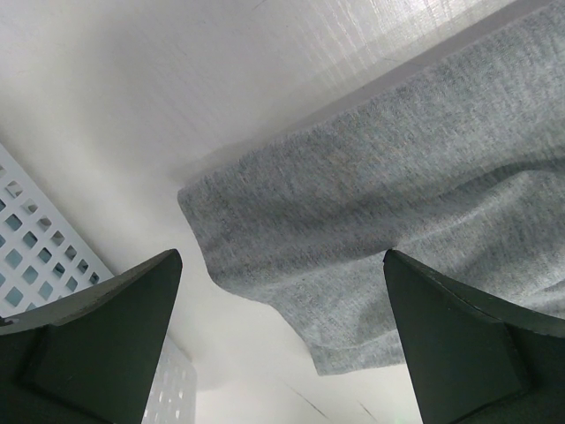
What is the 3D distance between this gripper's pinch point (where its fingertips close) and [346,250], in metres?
0.030

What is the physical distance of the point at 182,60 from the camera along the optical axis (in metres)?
0.136

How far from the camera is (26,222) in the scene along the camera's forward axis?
16.4cm

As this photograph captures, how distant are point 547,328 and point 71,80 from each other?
0.184 m

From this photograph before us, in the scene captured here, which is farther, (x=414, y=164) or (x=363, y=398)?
(x=363, y=398)

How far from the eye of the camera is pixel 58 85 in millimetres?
150

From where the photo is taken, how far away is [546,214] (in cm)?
13.0

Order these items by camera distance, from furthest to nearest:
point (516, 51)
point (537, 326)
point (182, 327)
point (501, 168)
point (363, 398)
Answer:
1. point (363, 398)
2. point (182, 327)
3. point (501, 168)
4. point (516, 51)
5. point (537, 326)

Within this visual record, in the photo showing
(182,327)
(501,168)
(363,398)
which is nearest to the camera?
(501,168)

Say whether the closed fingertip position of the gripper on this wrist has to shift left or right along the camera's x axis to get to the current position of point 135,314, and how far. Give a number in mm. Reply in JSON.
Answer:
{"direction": "left", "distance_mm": 43}

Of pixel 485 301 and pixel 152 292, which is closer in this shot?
pixel 485 301

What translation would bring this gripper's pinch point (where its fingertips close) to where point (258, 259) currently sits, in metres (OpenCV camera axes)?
(-0.009, 0.000, 0.006)

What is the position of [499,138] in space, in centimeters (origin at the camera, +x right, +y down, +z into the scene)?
(8.3, -3.1, 12.9)

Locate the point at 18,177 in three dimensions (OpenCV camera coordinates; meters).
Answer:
(-0.130, -0.021, 0.169)

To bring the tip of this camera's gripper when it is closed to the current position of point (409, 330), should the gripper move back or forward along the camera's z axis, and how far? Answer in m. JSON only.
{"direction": "back", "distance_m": 0.030}

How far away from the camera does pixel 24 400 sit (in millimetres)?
65

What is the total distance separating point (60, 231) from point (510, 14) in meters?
0.219

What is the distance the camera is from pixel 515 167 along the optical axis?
136 mm

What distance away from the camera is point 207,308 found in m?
0.234

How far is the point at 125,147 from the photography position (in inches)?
6.49

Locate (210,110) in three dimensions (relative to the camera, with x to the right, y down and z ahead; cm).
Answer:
(-3.0, -4.7, 14.7)

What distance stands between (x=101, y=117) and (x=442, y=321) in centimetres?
16.0

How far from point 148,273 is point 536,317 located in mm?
110

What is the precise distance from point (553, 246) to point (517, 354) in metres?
0.083

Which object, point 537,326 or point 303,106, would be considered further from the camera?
point 303,106

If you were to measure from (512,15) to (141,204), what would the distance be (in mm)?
178

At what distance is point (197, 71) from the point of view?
0.138 m
